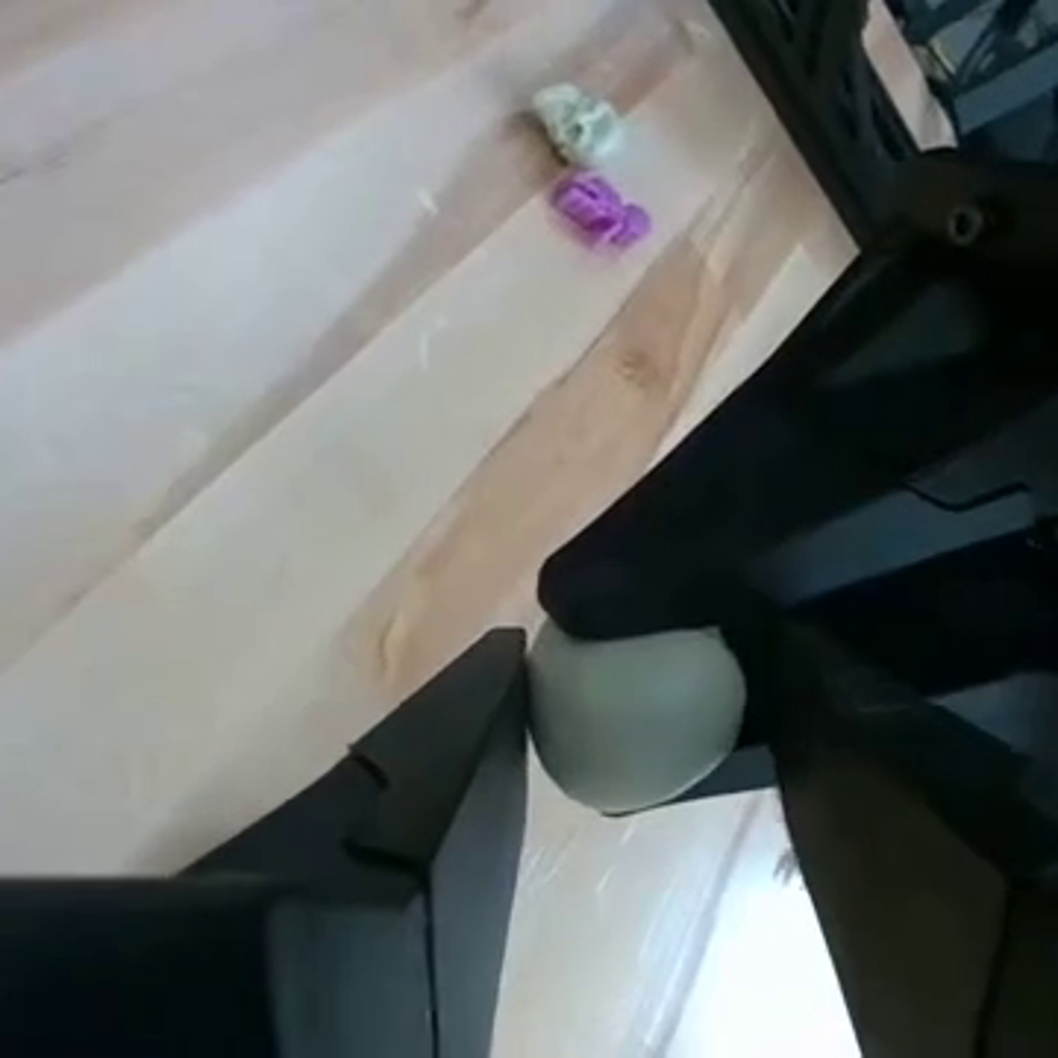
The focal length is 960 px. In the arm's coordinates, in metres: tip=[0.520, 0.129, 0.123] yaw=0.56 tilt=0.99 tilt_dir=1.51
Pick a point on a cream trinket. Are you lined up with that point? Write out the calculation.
Cream trinket: pixel (633, 715)
Where the gripper would land if lowered vertically: (675, 686)
Gap right in the picture ≈ -0.012 m
Gap up in the picture ≈ -0.006 m
Picture right, in the arm's axes = (cos(yaw), sin(yaw)) = (cos(0.56), sin(0.56)) = (0.847, 0.531)
Picture up, in the arm's axes = (-sin(yaw), cos(yaw)) = (-0.531, 0.847)
Move = gap right * picture right + gap up * picture up = -0.012 * (0.847, 0.531) + (-0.006) * (-0.531, 0.847) = (-0.007, -0.011) m
Target = tip + move = (0.520, 0.129) + (-0.007, -0.011) = (0.513, 0.118) m
Distance to move = sqrt((-0.007)^2 + (-0.011)^2) = 0.013 m
Lined up (within 0.02 m)? 0.013 < 0.02, so yes
